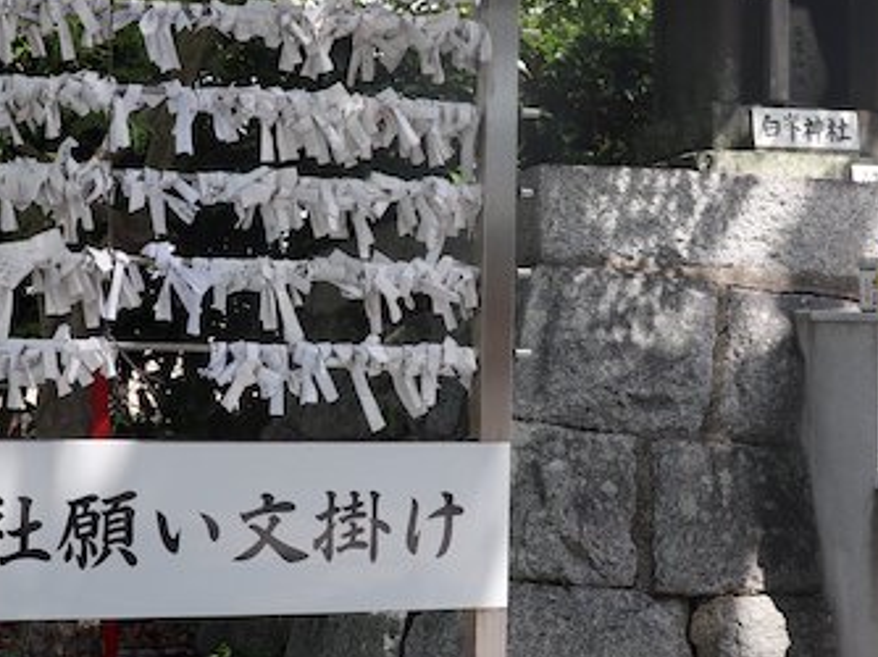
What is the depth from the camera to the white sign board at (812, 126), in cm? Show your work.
Opposite edges: (749, 127), (861, 131)
Actual span across the line of sight ≈ 38.6 cm
Span in the image = √((861 − 749)² + (131 − 127)²) = 112 px
Focal length ≈ 1530 px
Distance from the camera = focal length × actual span ÷ span in the image = 1530 × 38.6 ÷ 112 = 527.3 cm
